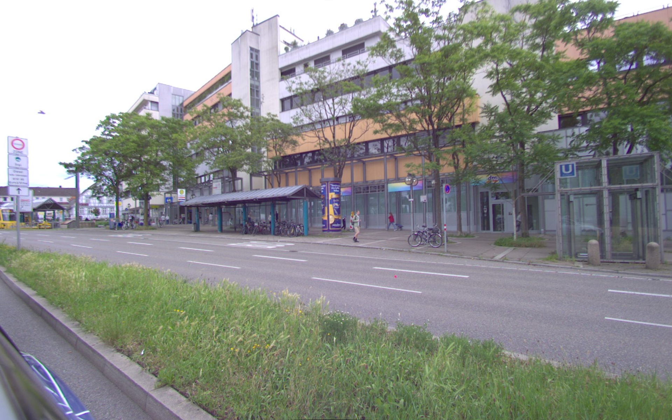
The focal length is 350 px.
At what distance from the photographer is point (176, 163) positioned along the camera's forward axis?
3723cm

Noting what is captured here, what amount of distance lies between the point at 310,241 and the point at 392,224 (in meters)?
10.2

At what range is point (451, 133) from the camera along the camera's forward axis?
776 inches

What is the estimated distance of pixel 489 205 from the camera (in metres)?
29.7

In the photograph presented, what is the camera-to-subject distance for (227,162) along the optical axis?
1206 inches

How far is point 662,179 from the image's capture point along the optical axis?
429 inches

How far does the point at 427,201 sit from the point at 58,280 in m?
24.6

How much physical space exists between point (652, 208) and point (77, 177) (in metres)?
56.1

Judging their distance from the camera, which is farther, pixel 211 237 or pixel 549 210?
pixel 211 237

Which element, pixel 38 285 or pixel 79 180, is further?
pixel 79 180

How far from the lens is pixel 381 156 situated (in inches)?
1284

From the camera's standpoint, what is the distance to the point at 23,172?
12167 millimetres

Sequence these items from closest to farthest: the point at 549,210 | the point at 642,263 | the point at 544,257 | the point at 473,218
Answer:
the point at 642,263 < the point at 544,257 < the point at 549,210 < the point at 473,218

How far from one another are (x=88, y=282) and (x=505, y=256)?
44.5 ft

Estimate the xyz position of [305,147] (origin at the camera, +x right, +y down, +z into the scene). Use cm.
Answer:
(-275, -652, 3803)

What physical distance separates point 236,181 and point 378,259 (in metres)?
33.5

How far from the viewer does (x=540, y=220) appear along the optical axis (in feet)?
82.8

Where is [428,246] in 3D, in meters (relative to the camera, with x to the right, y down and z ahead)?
(4.69, 1.74, 16.77)

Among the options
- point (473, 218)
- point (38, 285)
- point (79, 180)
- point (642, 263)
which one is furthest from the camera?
point (79, 180)

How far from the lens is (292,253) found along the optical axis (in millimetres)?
17026

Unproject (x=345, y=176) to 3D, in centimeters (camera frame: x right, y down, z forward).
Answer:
(152, -317, 3493)

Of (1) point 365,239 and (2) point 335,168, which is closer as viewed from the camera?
(1) point 365,239

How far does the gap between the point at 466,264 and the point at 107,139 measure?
44.3m
